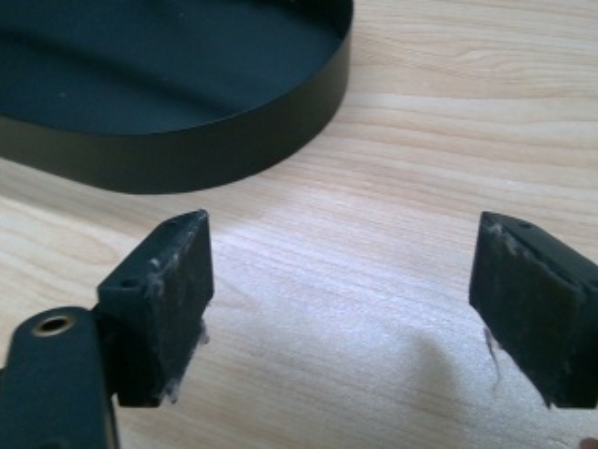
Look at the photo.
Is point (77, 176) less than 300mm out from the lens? Yes
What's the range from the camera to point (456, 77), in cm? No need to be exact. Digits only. 18
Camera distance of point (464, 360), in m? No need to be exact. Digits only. 0.11
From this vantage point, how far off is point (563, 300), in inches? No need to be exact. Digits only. 3
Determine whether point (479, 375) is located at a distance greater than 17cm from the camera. No
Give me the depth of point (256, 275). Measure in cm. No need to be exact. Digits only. 13
